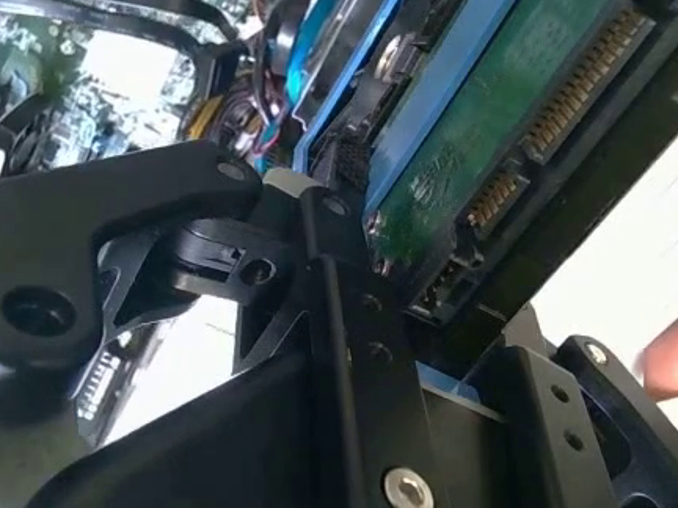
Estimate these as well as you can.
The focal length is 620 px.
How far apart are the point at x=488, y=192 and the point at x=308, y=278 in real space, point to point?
0.034 metres
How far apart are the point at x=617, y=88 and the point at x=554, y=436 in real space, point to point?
0.050 metres
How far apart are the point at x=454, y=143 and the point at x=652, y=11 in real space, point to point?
0.042 metres
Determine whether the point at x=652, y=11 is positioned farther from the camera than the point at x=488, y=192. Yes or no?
No
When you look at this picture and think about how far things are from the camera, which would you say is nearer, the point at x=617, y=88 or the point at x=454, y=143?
The point at x=617, y=88
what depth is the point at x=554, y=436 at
0.084 metres
